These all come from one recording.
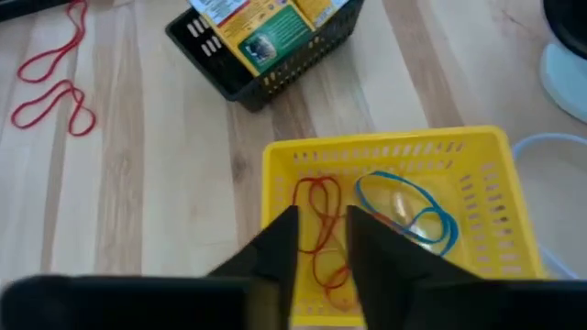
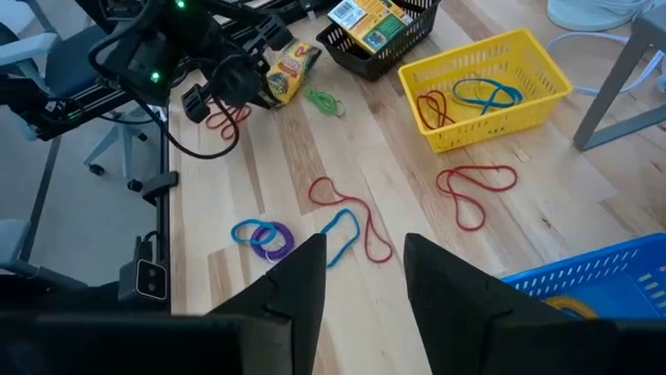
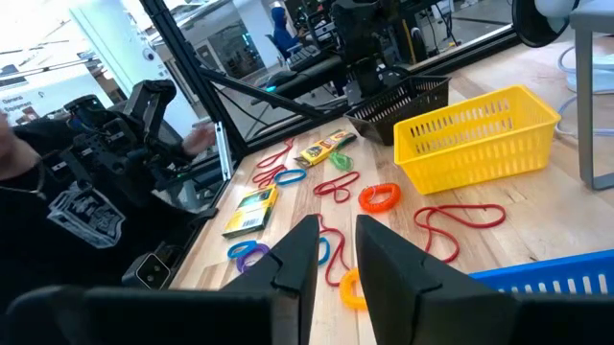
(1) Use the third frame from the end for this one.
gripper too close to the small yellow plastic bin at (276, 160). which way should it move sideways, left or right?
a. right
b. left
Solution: a
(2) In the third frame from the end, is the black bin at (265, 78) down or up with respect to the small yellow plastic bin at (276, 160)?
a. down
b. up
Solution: b
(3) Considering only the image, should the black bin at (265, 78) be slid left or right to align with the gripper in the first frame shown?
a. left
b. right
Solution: b
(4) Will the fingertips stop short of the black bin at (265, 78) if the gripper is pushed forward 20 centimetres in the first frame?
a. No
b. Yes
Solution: a
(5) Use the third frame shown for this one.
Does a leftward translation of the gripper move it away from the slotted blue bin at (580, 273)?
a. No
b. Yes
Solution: b
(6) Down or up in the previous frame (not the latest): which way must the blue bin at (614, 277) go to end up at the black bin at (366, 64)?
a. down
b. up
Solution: b
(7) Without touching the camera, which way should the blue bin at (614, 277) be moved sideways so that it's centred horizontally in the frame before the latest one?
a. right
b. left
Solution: b
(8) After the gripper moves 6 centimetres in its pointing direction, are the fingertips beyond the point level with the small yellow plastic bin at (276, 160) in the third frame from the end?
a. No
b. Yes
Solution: a
